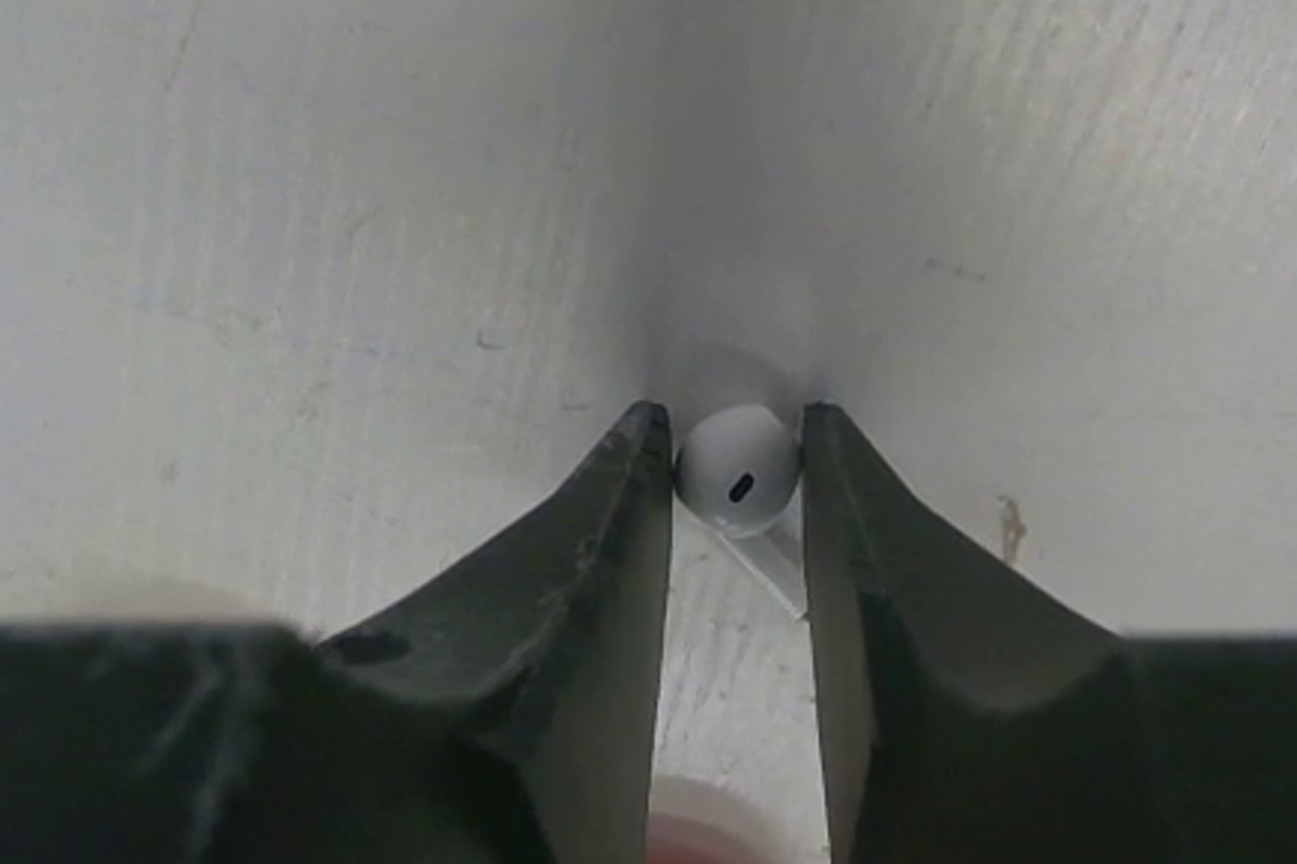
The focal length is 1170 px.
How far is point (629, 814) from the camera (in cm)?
9.9
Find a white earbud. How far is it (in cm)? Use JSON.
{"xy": [739, 455], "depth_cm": 14.7}
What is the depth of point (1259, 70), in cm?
13.3
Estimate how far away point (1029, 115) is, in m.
0.14
